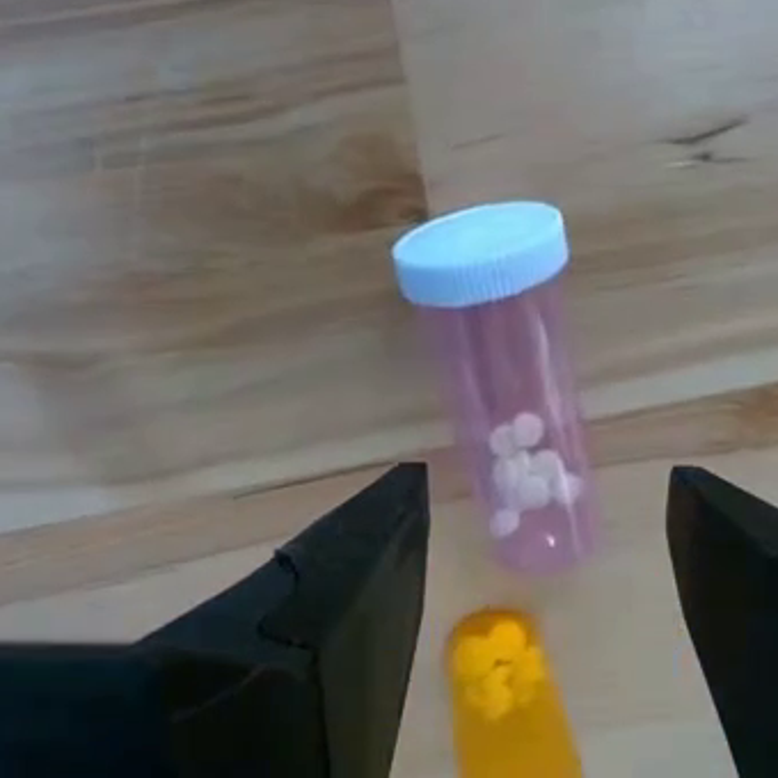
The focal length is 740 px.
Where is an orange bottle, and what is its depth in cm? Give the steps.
Position in the image: (506, 692)
Opposite edges: (450, 698), (560, 691)
Apparent size = √((560 - 450)² + (698 - 691)²) = 110 px
True size ≈ 2.3 cm
Depth = focal length · true size / apparent size = 740 · 2.3 / 110 = 15.5 cm
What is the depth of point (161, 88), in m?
0.11
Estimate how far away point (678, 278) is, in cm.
13.7
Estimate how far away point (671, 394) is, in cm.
14.7
